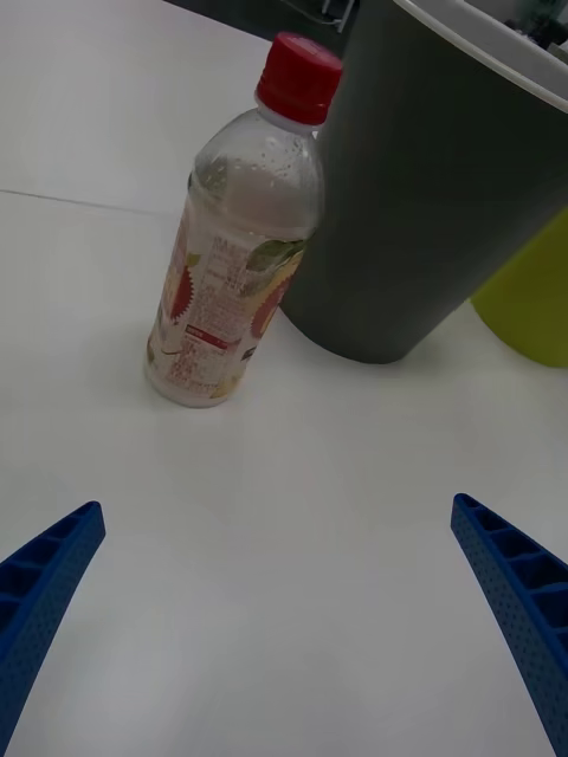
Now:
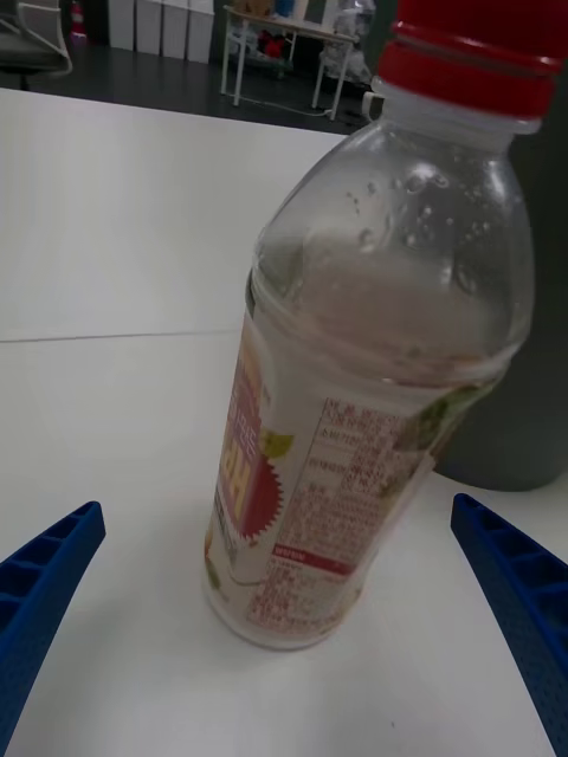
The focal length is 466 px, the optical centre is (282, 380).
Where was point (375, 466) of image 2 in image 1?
[237, 278]
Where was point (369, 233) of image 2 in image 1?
[239, 160]
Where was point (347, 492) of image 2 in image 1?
[225, 293]
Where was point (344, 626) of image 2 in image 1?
[226, 402]
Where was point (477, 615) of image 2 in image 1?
[308, 415]
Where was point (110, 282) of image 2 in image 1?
[98, 162]
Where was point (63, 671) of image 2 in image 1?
[57, 388]
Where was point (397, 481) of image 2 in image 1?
[248, 289]
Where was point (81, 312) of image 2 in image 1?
[73, 182]
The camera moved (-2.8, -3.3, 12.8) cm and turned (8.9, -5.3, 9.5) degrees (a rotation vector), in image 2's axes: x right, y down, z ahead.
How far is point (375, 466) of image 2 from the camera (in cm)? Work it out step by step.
Same point in image 1: (237, 278)
Lens distortion: small
With the camera's turn undone = (237, 278) rotated by (-8.9, 5.3, -9.5) degrees = (271, 357)
Parallax in y = 357 - 466 = -109 px
Pixels from centre = 357 - 380 = -23 px
Depth = (focal length × move down - pixels from centre × move ahead) / parallax = (466 × (-3.3) - (-23) × 12.8) / (-109) = (-1537.8 - (-294.4)) / (-109) = -1243.4 / (-109) = 11.4 cm
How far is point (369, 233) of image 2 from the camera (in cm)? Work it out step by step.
Same point in image 1: (239, 160)
Lens distortion: small
With the camera's turn undone = (239, 160) rotated by (-8.9, 5.3, -9.5) degrees = (256, 250)
Parallax in x = 256 - 369 = -113 px
Pixels from centre = 256 - 282 = -26 px
Depth = (focal length × move right - pixels from centre × move ahead) / parallax = (466 × (-2.8) - (-26) × 12.8) / (-113) = (-1304.8 - (-332.8)) / (-113) = -972 / (-113) = 8.6 cm
